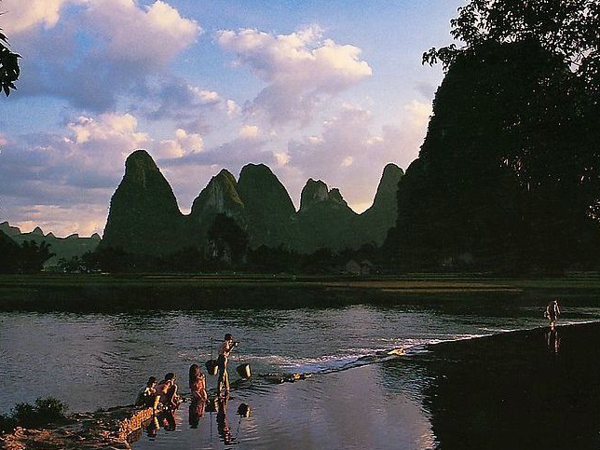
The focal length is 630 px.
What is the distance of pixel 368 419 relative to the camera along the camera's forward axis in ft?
46.2

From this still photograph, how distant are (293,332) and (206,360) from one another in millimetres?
9909

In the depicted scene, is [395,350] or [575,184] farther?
[395,350]

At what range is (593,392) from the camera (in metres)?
16.6

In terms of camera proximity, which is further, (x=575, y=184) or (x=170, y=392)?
(x=170, y=392)

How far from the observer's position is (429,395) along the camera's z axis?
16.5m

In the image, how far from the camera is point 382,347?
1061 inches

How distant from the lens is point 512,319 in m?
38.0

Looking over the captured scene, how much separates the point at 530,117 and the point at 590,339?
21.9 meters

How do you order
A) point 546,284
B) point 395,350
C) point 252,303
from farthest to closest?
point 546,284 → point 252,303 → point 395,350

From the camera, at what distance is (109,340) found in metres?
29.3

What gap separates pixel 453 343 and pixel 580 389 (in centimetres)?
1042

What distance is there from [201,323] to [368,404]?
22.0 m

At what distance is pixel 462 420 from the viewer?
13.8 metres

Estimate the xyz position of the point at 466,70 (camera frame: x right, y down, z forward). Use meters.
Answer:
(2.96, -2.75, 11.36)

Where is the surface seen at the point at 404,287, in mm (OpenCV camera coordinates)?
(12521, 7484, 75628)

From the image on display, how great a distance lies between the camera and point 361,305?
50.6 m

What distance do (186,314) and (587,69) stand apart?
36.1 meters

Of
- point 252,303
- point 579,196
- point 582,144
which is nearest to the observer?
point 582,144

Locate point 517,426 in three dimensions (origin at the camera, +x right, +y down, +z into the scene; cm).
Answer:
(454, 421, 1318)

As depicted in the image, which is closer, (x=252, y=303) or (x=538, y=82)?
(x=538, y=82)

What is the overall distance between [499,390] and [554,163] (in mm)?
9115

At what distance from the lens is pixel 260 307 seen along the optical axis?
47.6 metres
